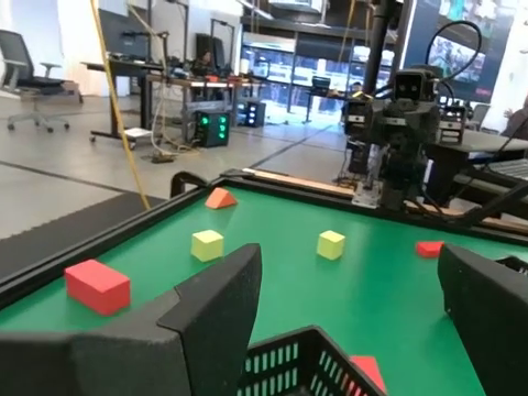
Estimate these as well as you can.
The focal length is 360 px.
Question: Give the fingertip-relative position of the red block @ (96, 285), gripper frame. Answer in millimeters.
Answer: left 227 mm, down 141 mm, forward 201 mm

